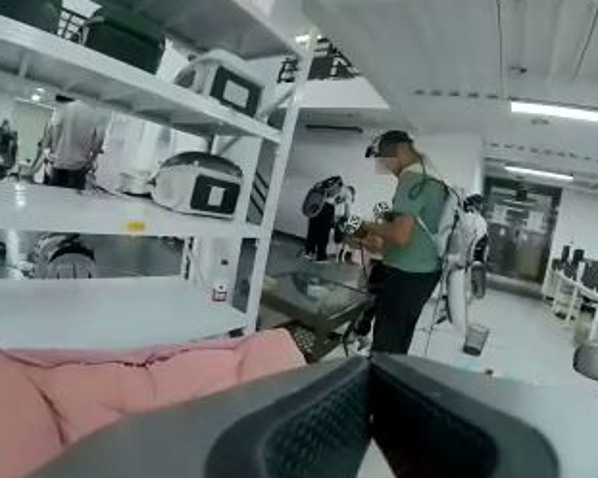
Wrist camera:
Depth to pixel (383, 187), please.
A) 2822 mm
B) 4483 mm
B)

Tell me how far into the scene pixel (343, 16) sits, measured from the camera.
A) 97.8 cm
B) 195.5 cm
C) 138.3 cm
B)

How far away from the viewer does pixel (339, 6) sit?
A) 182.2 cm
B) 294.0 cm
A)

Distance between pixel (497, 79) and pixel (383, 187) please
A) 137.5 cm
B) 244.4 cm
B)

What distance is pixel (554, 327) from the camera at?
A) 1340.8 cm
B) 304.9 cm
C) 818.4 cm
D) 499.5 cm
B)

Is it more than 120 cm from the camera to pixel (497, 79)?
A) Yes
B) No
A)

